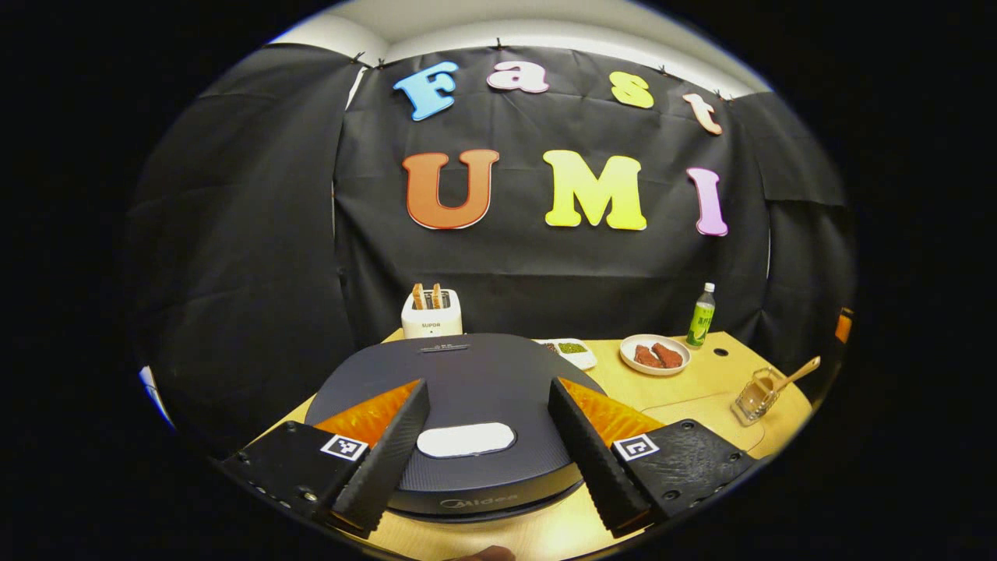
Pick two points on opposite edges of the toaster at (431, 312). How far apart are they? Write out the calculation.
Real span ≈ 11.5 cm
Opposite edges: (401, 315), (460, 310)
Apparent span = √((460 − 401)² + (315 − 310)²) = 59 px
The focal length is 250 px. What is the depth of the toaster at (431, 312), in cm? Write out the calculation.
Distance from the camera = focal length × real span ÷ apparent span = 250 × 11.5 ÷ 59 = 48.7 cm
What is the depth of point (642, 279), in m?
0.739
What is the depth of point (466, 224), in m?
0.755
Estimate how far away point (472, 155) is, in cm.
72.0
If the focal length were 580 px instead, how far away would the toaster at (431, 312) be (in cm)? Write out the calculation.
Distance from the camera = focal length × real span ÷ apparent span = 580 × 11.5 ÷ 59 = 113.1 cm
